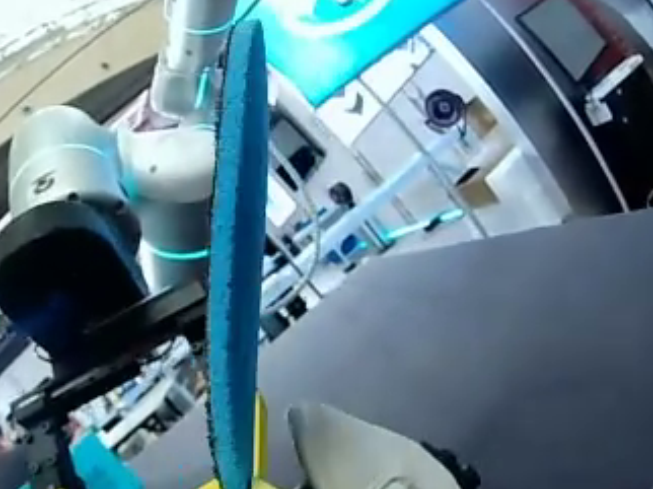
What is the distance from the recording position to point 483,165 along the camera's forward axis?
2.03 m

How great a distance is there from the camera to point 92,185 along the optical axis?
10.08 inches

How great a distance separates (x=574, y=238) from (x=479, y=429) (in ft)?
0.74

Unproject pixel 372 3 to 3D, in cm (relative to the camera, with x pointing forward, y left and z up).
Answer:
(133.9, -19.8, 85.0)

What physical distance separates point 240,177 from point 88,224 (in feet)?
0.46

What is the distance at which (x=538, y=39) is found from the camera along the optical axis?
1462 mm

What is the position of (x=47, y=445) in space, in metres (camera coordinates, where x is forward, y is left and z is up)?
(0.166, 0.139, -0.099)

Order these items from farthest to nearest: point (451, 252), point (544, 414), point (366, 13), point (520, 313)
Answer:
1. point (366, 13)
2. point (451, 252)
3. point (520, 313)
4. point (544, 414)

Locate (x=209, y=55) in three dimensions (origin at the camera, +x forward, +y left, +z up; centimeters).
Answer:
(58.1, 15.8, 28.7)

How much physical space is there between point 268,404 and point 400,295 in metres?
0.25

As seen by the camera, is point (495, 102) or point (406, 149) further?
point (406, 149)

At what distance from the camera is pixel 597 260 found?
1.002 ft

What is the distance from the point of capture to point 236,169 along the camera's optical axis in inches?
3.01

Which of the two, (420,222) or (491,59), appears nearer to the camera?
(491,59)

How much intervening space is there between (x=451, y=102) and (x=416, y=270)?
8.076 feet

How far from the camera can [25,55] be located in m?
4.38

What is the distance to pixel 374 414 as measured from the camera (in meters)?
0.36

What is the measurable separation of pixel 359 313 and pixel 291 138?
204.88 inches

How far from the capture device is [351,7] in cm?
134.1

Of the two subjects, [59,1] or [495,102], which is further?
[59,1]

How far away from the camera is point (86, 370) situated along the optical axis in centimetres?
19.5

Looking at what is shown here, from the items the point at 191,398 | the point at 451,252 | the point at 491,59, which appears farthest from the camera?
the point at 191,398

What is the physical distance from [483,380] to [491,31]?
6.008 ft
